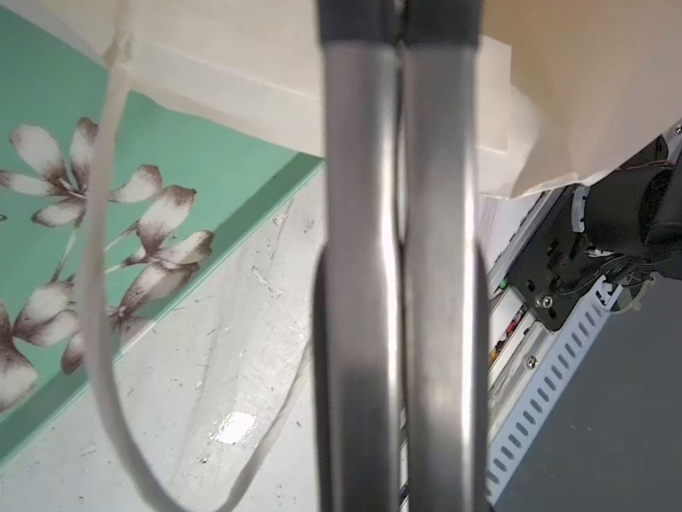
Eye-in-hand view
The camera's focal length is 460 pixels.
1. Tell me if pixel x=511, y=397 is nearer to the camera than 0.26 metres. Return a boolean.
false
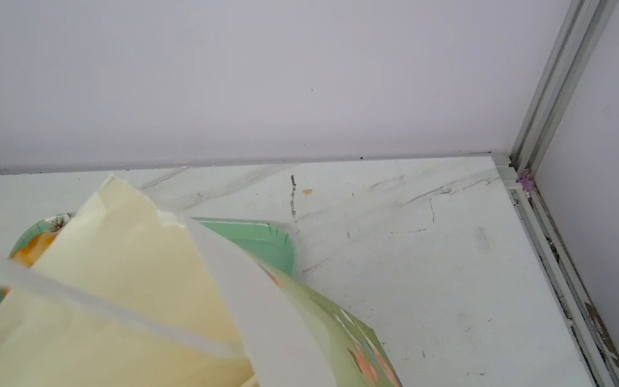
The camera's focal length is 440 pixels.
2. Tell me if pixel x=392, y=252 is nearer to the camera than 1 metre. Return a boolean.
true
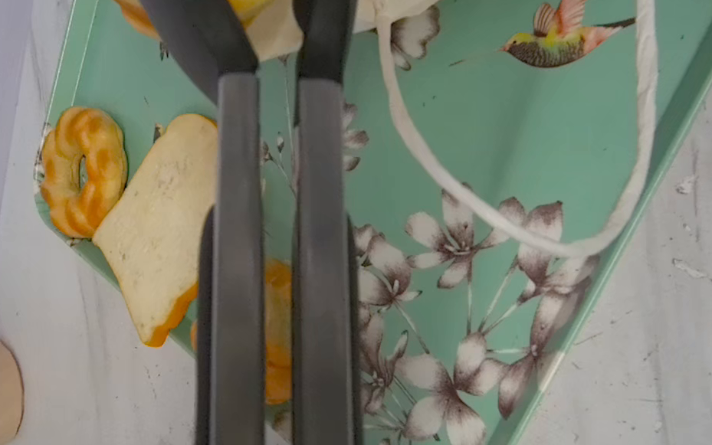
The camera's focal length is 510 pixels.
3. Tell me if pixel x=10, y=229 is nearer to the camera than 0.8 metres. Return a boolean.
true
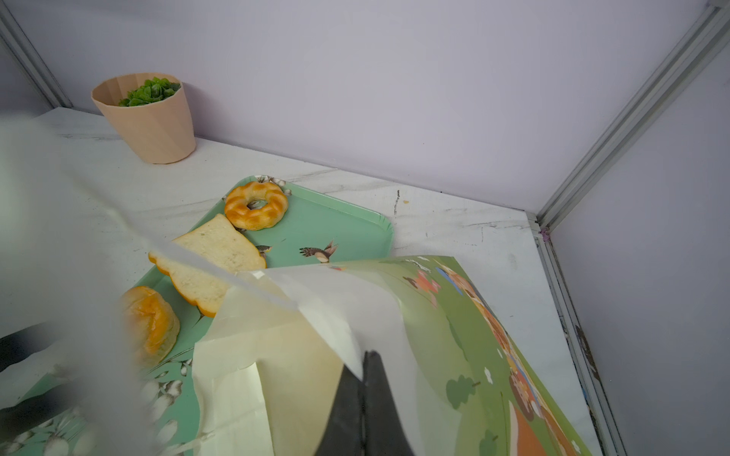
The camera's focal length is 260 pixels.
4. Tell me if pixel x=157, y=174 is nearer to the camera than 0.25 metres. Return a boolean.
false
